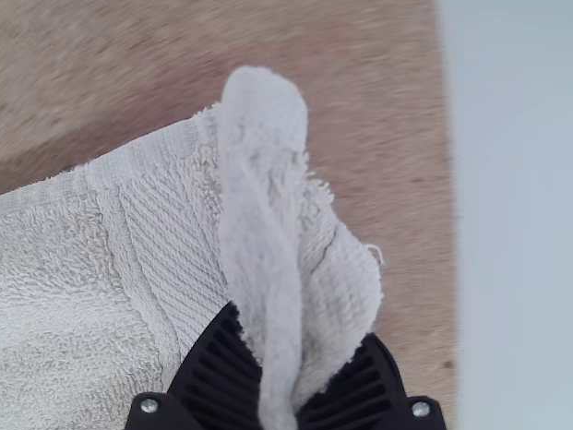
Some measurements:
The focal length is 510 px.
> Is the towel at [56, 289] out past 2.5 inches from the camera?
yes
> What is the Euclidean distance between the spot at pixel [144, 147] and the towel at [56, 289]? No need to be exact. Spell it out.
two inches
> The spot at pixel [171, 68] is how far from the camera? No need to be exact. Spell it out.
five inches
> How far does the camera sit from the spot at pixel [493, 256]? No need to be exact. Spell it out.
five inches
